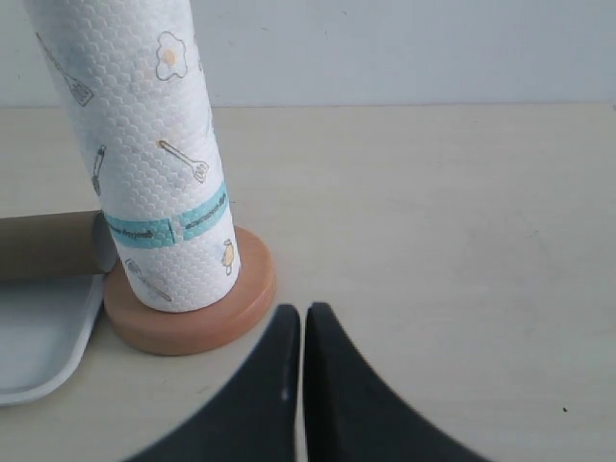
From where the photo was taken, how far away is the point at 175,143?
25.6cm

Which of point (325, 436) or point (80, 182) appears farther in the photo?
point (80, 182)

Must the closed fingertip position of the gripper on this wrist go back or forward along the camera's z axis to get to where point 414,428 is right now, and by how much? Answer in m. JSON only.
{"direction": "back", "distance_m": 0.053}

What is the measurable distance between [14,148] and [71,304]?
32.4cm

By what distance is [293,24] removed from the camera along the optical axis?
0.60 m

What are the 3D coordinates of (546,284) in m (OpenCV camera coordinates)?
(0.185, 0.056, 0.370)

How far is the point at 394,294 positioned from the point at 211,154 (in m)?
0.18

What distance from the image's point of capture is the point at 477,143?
561 mm

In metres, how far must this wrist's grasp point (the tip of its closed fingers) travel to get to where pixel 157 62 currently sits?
0.17

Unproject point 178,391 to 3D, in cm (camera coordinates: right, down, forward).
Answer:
(-8.2, 11.5, 30.6)

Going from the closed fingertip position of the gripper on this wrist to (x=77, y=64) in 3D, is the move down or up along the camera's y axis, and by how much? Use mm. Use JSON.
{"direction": "up", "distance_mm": 100}

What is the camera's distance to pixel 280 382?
0.08 meters

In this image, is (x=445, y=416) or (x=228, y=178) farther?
(x=228, y=178)

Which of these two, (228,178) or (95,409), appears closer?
(95,409)

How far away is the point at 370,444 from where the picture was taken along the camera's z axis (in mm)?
62

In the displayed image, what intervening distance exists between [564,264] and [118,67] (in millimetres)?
357

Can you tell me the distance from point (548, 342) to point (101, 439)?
0.957ft

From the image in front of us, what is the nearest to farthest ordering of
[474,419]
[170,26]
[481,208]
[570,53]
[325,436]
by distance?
[325,436], [170,26], [474,419], [481,208], [570,53]

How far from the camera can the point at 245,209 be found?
469 millimetres

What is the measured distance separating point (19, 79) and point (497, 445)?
0.72 metres

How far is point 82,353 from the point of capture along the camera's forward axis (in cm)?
32.4

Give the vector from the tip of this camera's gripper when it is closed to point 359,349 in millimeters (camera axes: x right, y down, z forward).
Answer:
(37, 63, 206)

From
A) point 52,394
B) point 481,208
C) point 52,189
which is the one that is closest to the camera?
point 52,394

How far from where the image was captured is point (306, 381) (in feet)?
0.33

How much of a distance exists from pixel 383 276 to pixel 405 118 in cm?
30.6

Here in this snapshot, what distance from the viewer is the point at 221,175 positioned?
30.3 centimetres

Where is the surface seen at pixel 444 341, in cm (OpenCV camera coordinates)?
(9.5, 8.9, 32.9)
